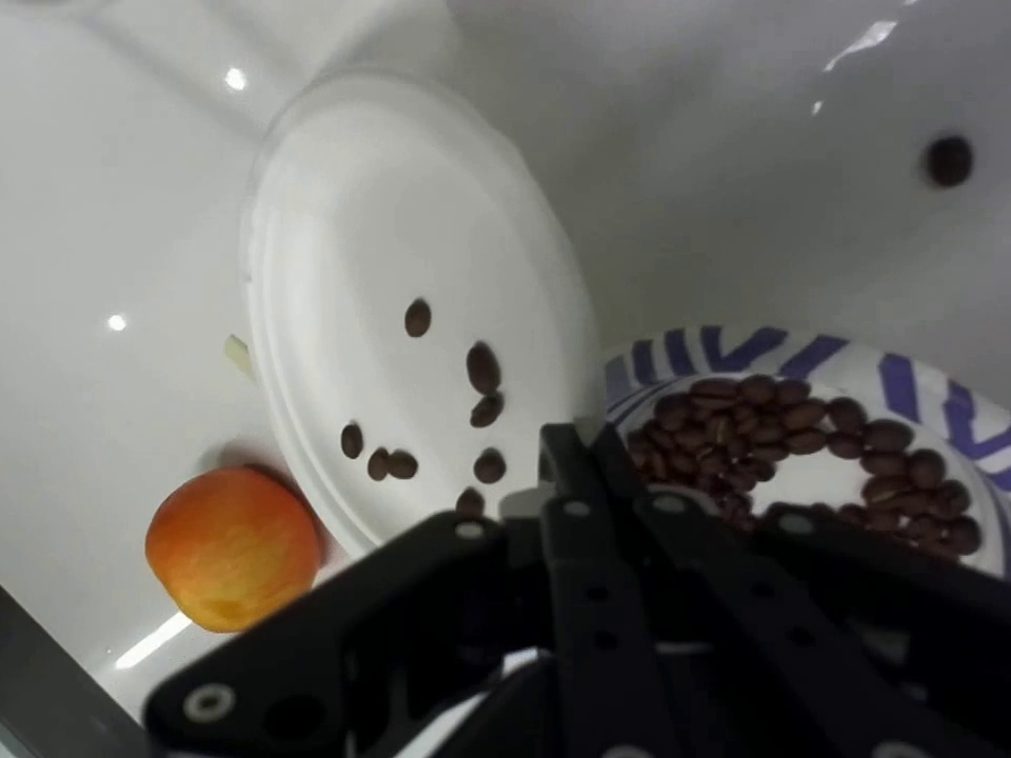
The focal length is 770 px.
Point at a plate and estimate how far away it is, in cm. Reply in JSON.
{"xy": [397, 242], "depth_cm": 20.3}
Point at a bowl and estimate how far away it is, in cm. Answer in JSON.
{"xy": [812, 480], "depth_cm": 20.3}
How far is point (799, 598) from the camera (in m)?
0.096
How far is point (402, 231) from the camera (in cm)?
20.0
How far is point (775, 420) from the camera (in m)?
0.198
